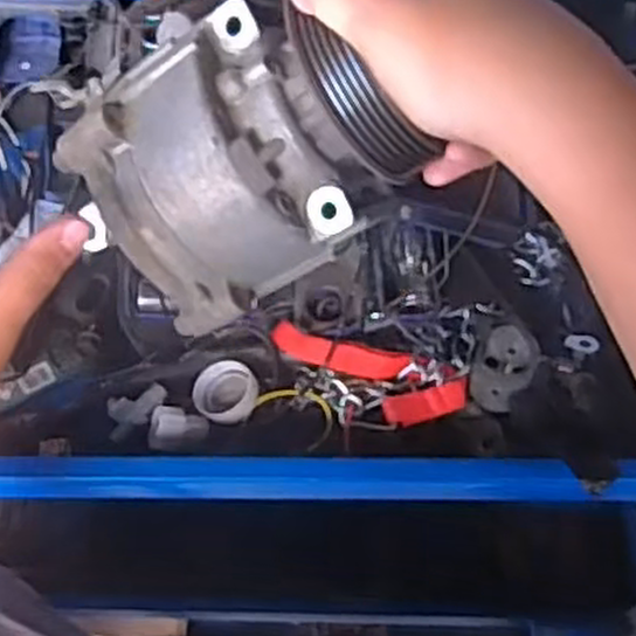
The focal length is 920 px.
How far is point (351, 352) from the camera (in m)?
0.481
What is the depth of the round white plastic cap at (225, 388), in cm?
48.1
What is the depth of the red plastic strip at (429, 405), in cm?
47.2
